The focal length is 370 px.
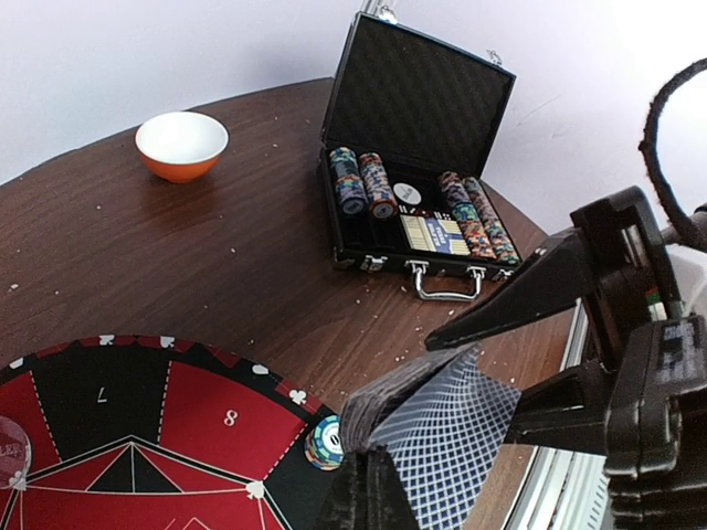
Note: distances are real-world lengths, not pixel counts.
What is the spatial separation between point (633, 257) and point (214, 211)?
0.420m

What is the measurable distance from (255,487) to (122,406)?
0.130 m

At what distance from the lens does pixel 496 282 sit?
0.523m

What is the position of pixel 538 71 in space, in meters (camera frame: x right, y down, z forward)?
(0.334, -0.393, 0.586)

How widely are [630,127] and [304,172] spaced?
0.593 metres

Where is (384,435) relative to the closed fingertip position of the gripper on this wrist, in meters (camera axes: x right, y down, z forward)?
(0.005, -0.004, 0.012)

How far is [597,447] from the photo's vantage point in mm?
113

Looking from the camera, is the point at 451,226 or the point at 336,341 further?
the point at 451,226

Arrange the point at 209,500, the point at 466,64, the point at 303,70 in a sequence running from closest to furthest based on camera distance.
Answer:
the point at 209,500 < the point at 466,64 < the point at 303,70

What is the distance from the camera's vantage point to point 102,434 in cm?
23.1

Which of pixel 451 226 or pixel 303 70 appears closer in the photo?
pixel 451 226

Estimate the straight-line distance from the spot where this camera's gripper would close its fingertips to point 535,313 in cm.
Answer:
7.6

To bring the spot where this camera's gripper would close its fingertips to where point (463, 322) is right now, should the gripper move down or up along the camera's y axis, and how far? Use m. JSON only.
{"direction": "up", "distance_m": 0.034}

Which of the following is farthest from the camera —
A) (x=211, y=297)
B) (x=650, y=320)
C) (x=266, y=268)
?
(x=266, y=268)

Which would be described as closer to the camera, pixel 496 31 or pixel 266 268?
pixel 266 268

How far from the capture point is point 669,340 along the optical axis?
0.200 ft

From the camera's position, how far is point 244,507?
0.244 meters

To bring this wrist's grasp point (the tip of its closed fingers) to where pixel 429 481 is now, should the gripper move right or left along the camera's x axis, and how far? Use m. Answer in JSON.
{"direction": "right", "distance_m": 0.020}

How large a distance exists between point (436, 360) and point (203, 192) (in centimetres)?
39.7

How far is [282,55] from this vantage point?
0.618 metres

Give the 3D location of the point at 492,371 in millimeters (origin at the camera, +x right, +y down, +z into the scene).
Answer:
(154, 116, 422)

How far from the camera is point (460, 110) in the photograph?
559 millimetres

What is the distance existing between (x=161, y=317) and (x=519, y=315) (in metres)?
0.314

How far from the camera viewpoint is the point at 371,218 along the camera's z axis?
1.584 feet

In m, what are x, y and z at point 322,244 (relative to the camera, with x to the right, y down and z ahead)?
(-0.051, -0.038, 0.447)

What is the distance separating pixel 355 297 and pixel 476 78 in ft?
1.357

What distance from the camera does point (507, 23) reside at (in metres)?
0.568
